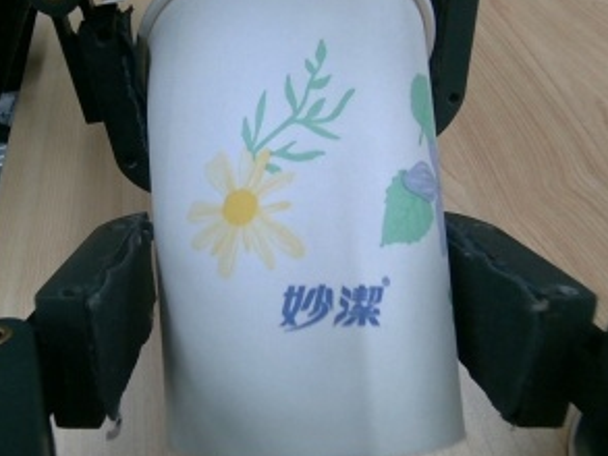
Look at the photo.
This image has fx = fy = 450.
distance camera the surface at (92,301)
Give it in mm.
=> approx. 62 millimeters
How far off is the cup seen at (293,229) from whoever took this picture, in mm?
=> approx. 67 millimeters
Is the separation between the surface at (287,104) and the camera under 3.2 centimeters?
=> no
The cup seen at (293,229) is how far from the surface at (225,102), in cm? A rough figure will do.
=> approx. 2 centimeters
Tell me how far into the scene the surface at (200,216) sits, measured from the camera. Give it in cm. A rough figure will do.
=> approx. 7 centimeters
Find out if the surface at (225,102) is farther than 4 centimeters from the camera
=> yes
